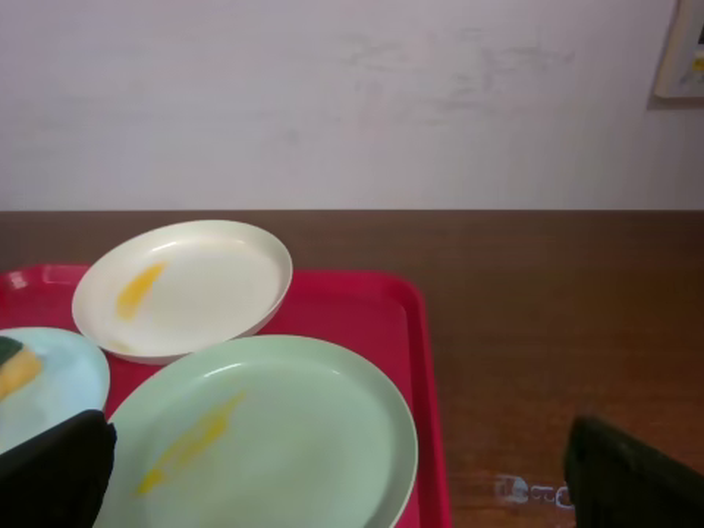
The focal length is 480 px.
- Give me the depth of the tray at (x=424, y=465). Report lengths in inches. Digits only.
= 10.9
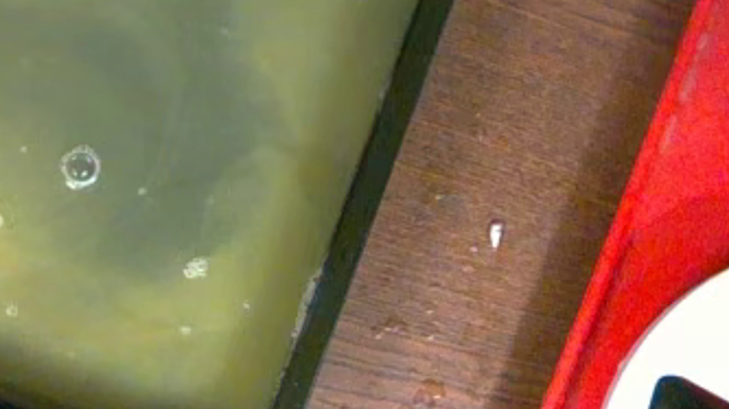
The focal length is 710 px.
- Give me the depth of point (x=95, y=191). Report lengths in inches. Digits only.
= 10.5
